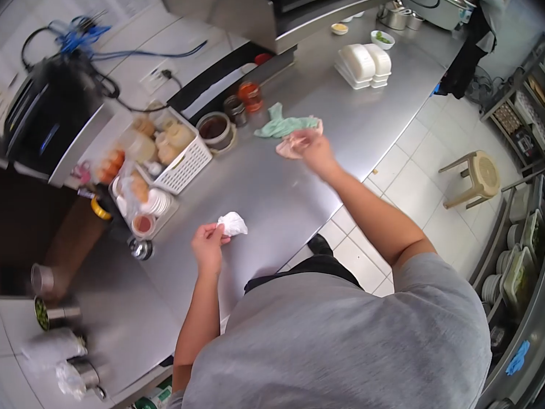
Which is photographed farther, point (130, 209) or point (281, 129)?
point (281, 129)

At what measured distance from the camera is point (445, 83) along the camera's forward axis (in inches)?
56.78

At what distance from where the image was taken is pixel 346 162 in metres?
0.87

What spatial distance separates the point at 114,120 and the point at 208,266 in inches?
21.80

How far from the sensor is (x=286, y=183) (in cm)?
67.2

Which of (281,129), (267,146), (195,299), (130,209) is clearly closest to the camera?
(195,299)

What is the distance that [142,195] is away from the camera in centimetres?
55.7

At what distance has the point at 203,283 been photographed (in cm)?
41.3

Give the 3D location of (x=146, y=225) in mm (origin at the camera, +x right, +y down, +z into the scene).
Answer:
(-339, 54, 533)

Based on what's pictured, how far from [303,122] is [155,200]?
0.49 meters

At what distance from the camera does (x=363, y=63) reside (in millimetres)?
563

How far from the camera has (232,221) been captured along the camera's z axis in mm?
512

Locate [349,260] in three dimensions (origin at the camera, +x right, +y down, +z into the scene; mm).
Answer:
(494, 353, 1352)

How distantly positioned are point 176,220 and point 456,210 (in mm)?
1894

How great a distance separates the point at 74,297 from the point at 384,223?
47.55 inches

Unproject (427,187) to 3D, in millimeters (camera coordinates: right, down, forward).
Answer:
(1185, -139, 1411)

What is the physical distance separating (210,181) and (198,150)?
14.6 cm

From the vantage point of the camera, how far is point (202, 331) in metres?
0.35

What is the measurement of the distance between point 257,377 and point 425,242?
1.107 ft

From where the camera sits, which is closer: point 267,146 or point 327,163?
point 327,163

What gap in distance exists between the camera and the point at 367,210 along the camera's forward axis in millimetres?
378

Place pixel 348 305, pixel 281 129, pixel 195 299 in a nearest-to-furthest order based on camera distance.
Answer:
pixel 348 305 → pixel 195 299 → pixel 281 129

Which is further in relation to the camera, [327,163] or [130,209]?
[130,209]
